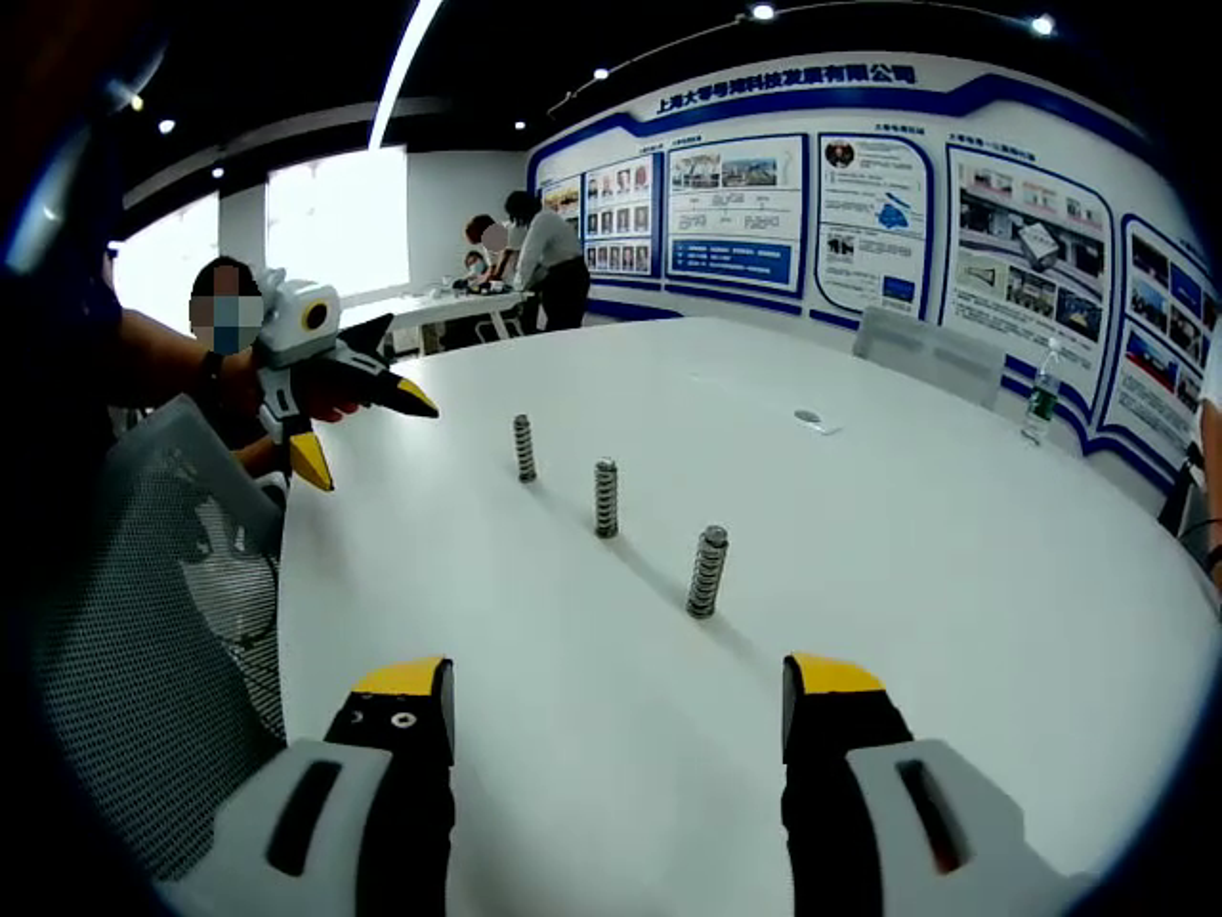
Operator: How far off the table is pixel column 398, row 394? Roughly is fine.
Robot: It's 3 inches up.
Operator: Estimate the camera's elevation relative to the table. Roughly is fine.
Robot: The camera is at 7 inches.
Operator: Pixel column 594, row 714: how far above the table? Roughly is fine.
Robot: It's 0 inches up.
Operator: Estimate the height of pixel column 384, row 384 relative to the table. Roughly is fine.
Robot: It's 4 inches up.
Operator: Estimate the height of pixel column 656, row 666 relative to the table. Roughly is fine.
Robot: Its height is 0 inches.
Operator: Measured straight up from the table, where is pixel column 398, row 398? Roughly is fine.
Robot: Its height is 3 inches.
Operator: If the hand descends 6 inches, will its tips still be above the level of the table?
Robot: no
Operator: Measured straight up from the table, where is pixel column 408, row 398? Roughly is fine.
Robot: It's 3 inches up.
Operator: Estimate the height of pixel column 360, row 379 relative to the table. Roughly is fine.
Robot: Its height is 4 inches.
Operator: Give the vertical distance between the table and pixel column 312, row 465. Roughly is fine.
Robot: It's 3 inches up.
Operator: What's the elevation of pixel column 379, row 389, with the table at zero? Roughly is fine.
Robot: It's 3 inches up.
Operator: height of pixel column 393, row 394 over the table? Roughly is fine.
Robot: It's 3 inches up.
